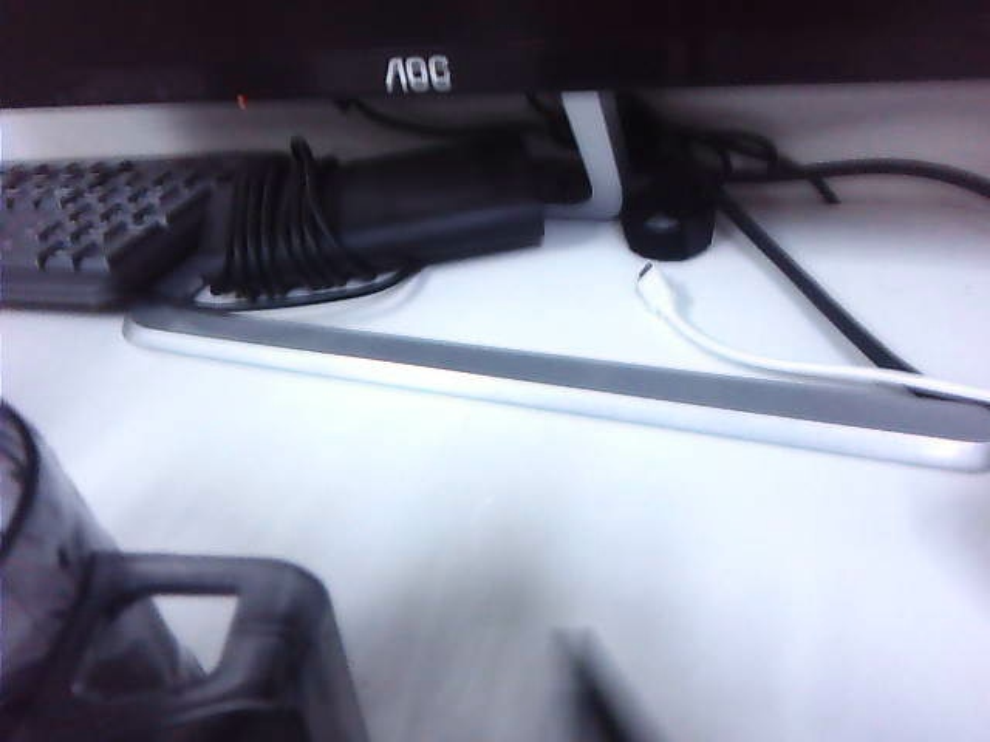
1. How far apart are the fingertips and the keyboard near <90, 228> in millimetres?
309 mm.
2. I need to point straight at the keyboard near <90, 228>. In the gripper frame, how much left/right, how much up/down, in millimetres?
186 mm to the left, 33 mm down.
